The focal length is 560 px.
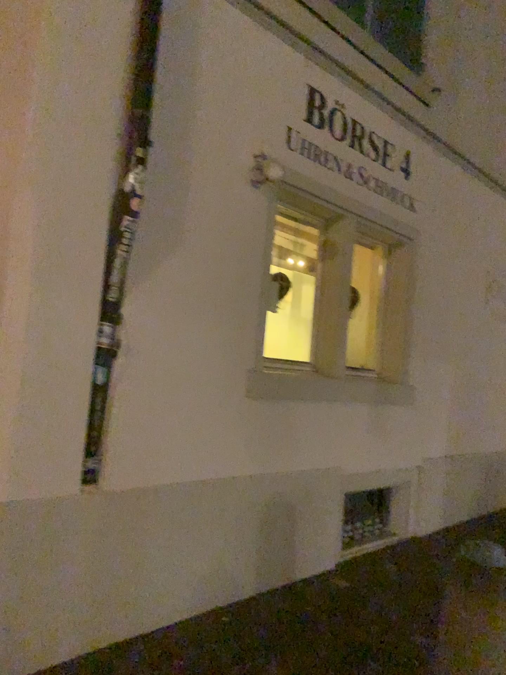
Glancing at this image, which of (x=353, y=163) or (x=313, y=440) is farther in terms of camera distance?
(x=353, y=163)

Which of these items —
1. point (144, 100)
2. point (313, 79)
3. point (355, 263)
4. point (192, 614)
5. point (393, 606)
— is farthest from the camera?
point (355, 263)

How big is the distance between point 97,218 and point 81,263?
0.24 metres

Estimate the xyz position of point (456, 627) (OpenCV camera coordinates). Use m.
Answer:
(0.95, 1.39, 2.62)

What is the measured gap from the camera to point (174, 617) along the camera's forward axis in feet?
10.2

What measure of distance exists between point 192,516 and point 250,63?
2.72 meters

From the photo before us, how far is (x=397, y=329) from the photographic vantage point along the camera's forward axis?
15.9ft

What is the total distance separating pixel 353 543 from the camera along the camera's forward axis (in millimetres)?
4480

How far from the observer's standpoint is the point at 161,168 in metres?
2.97

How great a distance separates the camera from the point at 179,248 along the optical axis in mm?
3070

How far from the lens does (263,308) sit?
3621 mm

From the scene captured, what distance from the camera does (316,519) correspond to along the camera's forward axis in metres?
4.01

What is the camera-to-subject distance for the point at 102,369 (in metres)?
2.75

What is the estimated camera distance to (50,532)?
2.54 metres

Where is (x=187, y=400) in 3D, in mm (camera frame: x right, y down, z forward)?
(-362, 394, 3135)

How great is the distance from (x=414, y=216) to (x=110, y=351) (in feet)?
10.6

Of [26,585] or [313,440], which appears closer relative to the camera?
[26,585]

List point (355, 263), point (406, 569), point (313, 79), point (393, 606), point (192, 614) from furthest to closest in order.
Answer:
1. point (355, 263)
2. point (406, 569)
3. point (313, 79)
4. point (393, 606)
5. point (192, 614)

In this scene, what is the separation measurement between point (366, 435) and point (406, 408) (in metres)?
0.63

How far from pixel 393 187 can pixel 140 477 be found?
315 centimetres

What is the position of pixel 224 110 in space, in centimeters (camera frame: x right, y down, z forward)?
(-16, -129, 331)

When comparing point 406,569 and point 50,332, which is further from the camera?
point 406,569

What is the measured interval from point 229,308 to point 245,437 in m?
0.81
